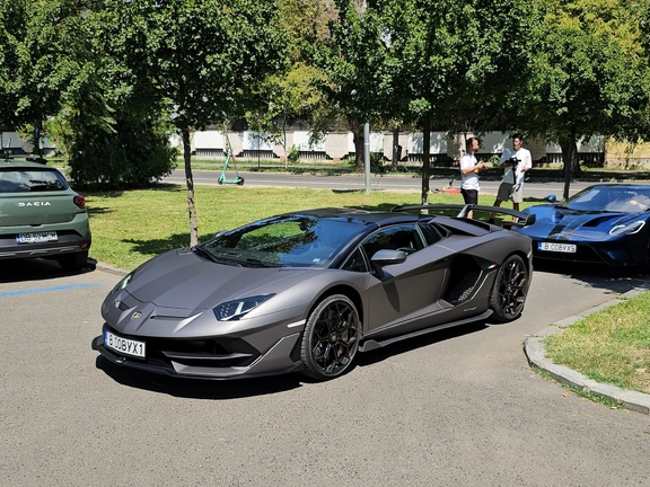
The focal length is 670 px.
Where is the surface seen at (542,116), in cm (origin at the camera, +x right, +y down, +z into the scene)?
(602, -352, 1845)

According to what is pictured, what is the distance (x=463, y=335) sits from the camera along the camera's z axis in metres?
6.71

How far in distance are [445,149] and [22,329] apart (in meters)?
46.2

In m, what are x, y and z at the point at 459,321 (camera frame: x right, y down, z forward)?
(1.31, 0.76, 6.47)

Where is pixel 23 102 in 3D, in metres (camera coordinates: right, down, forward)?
(-6.55, -3.07, 14.43)

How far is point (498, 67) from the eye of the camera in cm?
1215

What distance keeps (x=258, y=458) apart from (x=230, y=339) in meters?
0.99

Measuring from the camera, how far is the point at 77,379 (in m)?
5.34

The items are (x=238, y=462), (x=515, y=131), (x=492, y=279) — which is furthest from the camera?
(x=515, y=131)

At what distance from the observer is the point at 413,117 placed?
1278 cm

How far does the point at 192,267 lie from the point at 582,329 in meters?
3.86

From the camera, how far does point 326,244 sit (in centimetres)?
576

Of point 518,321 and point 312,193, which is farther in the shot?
point 312,193

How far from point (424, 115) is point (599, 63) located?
7.20 metres

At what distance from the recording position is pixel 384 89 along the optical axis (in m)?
12.0

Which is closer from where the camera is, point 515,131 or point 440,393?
point 440,393

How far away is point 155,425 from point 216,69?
598 centimetres

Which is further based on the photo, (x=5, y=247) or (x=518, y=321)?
(x=5, y=247)

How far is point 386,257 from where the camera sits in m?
5.55

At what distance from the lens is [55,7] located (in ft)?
51.4

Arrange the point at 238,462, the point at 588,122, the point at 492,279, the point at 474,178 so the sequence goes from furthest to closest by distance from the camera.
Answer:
the point at 588,122
the point at 474,178
the point at 492,279
the point at 238,462

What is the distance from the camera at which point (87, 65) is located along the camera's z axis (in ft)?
49.3

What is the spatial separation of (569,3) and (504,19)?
28.6 m
